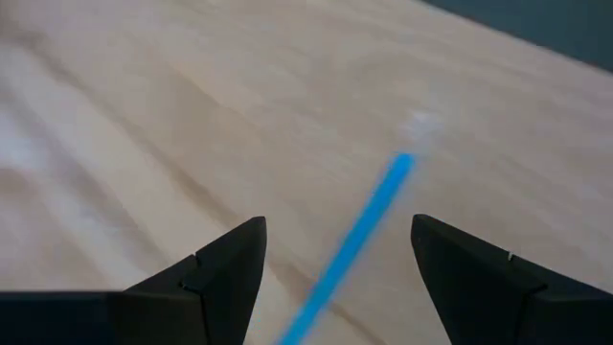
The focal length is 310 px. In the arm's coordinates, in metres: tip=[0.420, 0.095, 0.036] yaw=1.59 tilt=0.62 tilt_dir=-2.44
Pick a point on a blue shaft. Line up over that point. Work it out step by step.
Blue shaft: pixel (400, 167)
Where the gripper would land: (364, 222)
Gap right in the image ≈ 0.017 m
Gap up in the image ≈ 0.025 m
Image right, in the arm's axes = (cos(yaw), sin(yaw)) = (cos(1.59), sin(1.59)) = (-0.019, 1.000)
Image up, in the arm's axes = (-sin(yaw), cos(yaw)) = (-1.000, -0.019)
Move = gap right · image right + gap up · image up = 0.017 · (-0.019, 1.000) + 0.025 · (-1.000, -0.019) = (-0.025, 0.017) m
New position = tip + move = (0.420, 0.095) + (-0.025, 0.017) = (0.395, 0.112) m
Length of the move = √((-0.025)² + 0.017²) = 0.030 m
Lined up to begin with (within 0.02 m)? 0.030 ≥ 0.02, so no
